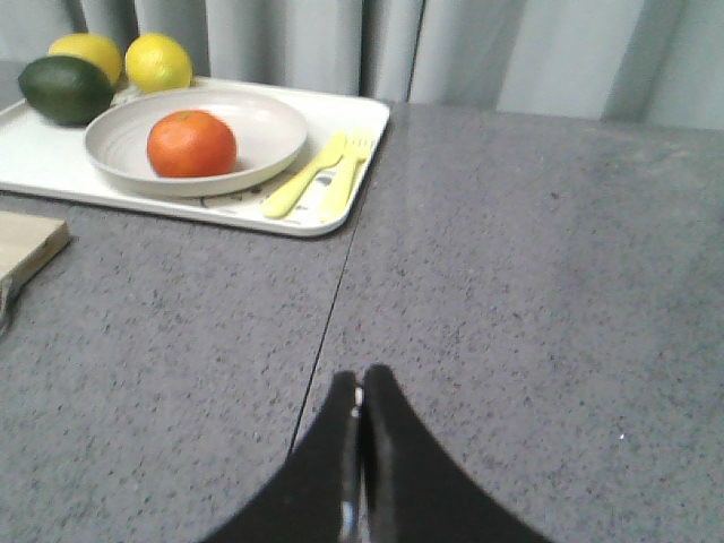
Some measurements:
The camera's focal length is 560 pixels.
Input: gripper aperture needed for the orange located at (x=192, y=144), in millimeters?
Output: 70 millimeters
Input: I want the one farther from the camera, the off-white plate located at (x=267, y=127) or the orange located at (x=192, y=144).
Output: the off-white plate
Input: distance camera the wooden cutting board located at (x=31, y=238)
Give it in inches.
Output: 15.6 inches
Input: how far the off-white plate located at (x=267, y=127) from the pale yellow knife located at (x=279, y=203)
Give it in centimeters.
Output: 16.8 centimeters
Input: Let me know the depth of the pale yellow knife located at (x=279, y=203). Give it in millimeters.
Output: 466 millimeters
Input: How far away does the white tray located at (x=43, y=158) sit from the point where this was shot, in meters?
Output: 0.522 meters
